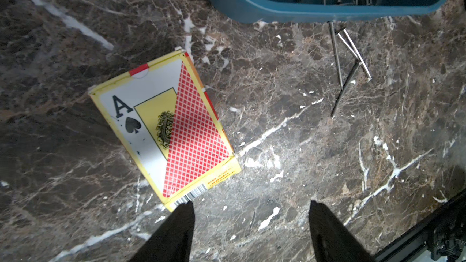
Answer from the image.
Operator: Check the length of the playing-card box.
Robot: roughly 0.101 m
